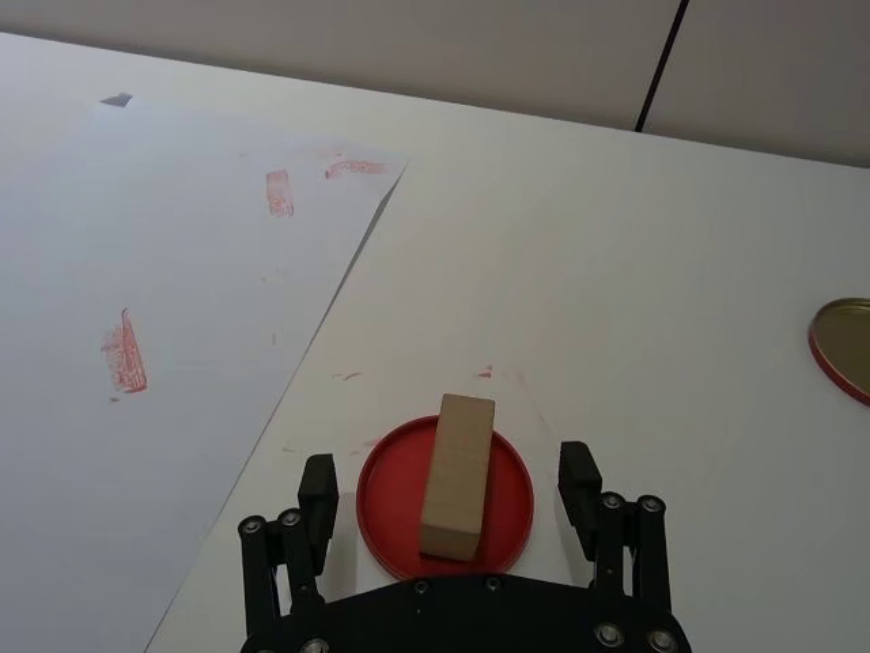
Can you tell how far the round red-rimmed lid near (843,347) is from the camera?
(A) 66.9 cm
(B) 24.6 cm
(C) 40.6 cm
B

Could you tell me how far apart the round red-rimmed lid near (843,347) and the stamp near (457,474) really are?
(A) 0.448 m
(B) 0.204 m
B

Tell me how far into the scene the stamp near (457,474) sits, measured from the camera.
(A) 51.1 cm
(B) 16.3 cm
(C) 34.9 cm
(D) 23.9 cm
B

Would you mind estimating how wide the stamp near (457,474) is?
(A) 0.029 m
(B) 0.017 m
B

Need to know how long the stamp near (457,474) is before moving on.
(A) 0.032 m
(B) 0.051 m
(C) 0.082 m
B

